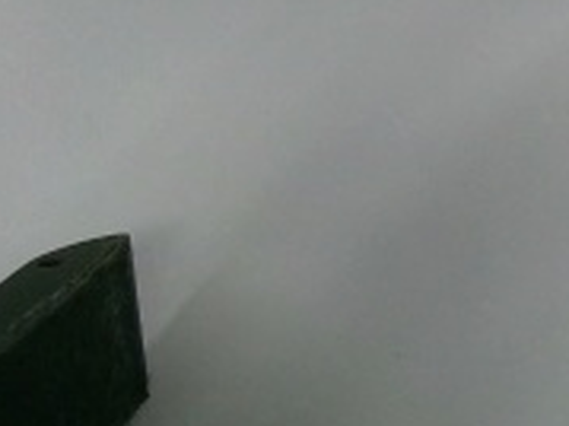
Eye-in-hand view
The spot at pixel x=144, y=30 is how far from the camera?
Somewhere near 0.127 metres.
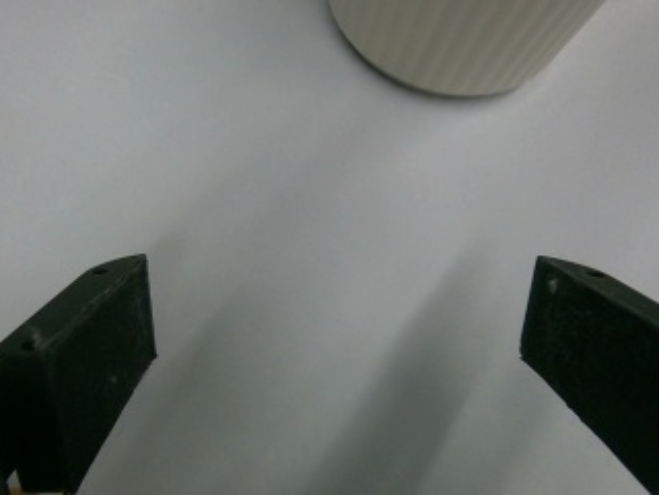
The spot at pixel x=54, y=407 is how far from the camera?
Somewhere near 0.060 metres.
